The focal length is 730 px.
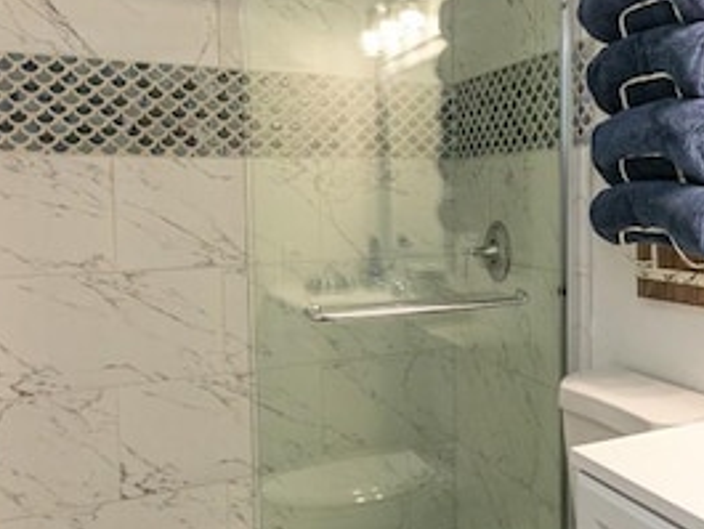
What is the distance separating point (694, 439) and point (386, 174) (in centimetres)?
109

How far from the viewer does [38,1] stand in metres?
2.20

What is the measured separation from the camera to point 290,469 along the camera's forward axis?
6.34 ft

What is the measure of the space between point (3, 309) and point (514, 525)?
1505mm

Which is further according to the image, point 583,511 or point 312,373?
point 312,373

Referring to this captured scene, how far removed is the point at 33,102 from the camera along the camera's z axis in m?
2.23

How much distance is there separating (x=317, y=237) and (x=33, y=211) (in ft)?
2.87

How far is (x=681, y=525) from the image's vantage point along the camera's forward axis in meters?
0.80

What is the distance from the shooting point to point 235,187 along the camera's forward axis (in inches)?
90.2

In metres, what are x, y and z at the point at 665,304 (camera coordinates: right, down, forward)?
(0.67, 0.09, 1.46)

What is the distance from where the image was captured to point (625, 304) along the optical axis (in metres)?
1.60

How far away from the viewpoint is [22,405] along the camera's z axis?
2.28m

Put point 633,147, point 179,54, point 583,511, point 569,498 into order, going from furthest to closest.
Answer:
point 179,54 → point 569,498 → point 633,147 → point 583,511

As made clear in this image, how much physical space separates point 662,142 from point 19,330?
5.97 ft

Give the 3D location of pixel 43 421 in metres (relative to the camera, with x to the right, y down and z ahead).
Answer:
(-0.81, 0.43, 2.30)

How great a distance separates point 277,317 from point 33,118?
923mm

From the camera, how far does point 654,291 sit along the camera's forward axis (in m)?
1.46

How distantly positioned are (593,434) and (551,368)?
0.40 metres

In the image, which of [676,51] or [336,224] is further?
[336,224]

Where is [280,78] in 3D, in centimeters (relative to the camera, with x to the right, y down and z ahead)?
(-16, -46, 187)

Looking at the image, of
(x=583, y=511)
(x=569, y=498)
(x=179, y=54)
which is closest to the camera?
(x=583, y=511)

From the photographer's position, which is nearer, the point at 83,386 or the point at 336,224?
the point at 336,224

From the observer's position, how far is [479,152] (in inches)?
75.6
